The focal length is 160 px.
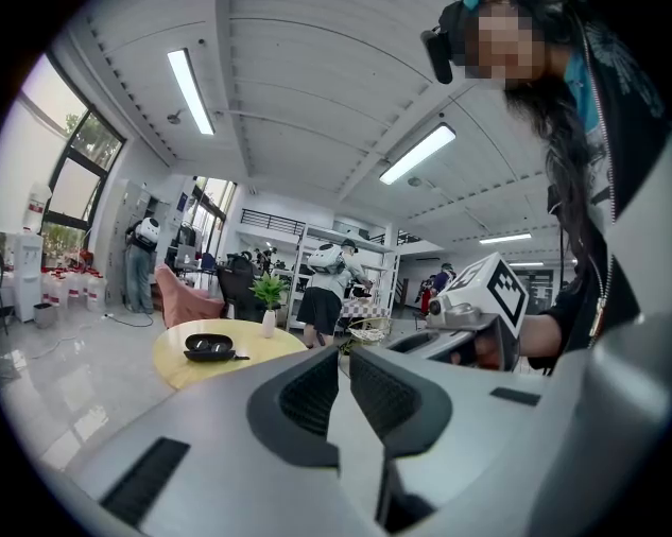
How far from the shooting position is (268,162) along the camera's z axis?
2.57m

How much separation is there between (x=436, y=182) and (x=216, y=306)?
3603mm

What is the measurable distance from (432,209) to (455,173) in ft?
4.28

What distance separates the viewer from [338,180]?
2921mm

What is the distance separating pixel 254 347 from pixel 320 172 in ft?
9.96

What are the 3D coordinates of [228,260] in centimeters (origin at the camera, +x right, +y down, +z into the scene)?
(-104.1, -7.8, 139.3)

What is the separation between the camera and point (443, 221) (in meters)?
3.48

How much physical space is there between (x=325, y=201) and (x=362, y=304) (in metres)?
2.38

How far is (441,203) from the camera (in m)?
2.83

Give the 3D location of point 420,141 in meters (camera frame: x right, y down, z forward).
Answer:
(0.862, -1.308, 1.267)

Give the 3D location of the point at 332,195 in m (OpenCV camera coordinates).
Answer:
(-0.075, -1.614, 3.365)

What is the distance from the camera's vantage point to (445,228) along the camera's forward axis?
3.83 metres

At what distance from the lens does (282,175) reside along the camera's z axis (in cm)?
296.7

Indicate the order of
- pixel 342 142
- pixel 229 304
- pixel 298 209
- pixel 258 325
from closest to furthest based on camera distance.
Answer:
pixel 258 325 < pixel 229 304 < pixel 342 142 < pixel 298 209

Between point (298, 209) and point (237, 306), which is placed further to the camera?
point (298, 209)

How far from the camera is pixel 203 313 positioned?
133.8cm

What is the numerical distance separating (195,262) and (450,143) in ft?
19.06

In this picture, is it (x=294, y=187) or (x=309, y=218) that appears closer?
(x=294, y=187)

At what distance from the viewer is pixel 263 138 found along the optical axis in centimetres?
194.1

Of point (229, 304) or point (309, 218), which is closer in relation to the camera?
point (229, 304)

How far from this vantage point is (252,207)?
5745mm

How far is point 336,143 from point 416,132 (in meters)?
1.11

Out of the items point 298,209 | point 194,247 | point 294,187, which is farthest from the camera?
point 298,209
